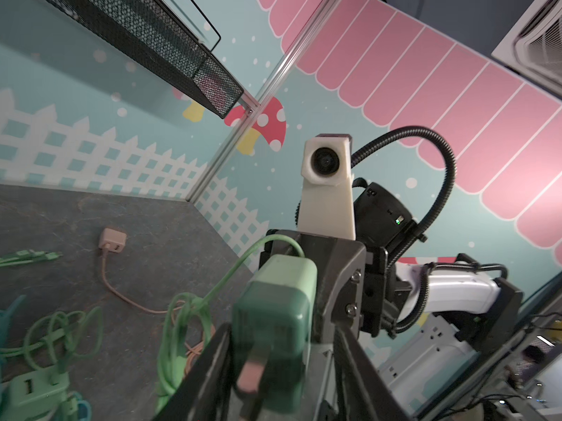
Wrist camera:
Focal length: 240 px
between the spot at pixel (236, 235) and the spot at pixel (346, 186) which is further from camera
Answer: The spot at pixel (236, 235), it's more distant.
Compute the norm of the vector from the spot at pixel (469, 106) to the spot at pixel (352, 78). Give it in centimetres. No need to be exact.
Answer: My estimate is 35 cm.
Tell me the distance between the camera and the spot at pixel (435, 334). Give it in centimetres. No need to be exact.
Answer: It's about 42 cm away.
